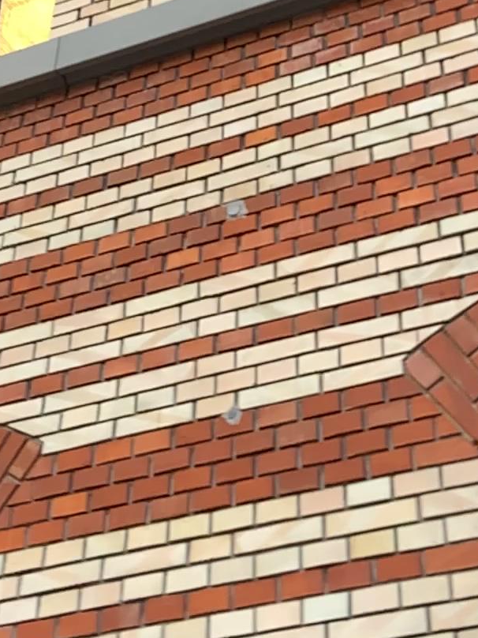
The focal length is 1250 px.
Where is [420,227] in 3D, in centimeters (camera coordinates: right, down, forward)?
(53, -27, 363)

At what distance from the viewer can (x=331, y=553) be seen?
3.22 meters

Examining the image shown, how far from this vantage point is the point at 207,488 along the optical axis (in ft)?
11.4

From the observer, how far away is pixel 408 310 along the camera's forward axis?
3.51 meters

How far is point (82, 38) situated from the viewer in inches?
187

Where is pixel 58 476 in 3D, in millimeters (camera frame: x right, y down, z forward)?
(-517, 451, 3706)

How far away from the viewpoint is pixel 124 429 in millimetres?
3704

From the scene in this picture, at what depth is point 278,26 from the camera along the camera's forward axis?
4377 mm

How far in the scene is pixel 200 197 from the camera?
409 centimetres

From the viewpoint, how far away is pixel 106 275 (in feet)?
13.4

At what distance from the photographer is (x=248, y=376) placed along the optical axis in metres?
3.63
